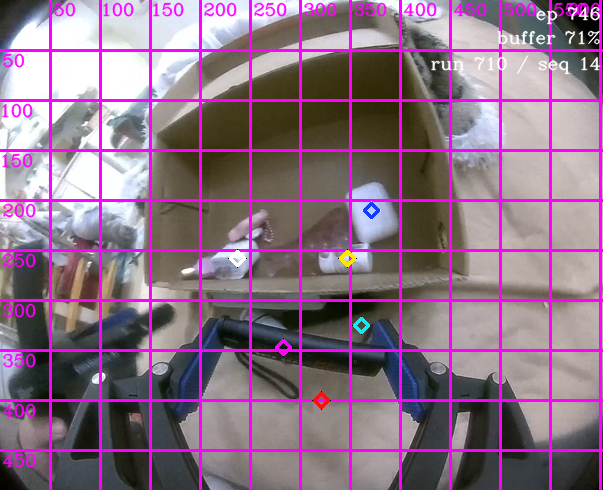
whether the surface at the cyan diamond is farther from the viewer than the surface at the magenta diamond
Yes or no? yes
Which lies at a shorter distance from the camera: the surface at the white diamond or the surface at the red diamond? surface at the red diamond
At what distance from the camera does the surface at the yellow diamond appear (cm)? 20.5
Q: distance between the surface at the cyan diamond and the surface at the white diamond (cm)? 13.7
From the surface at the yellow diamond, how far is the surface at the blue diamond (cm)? 5.0
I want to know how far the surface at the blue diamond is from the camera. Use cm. 20.2
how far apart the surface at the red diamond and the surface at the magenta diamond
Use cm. 12.1
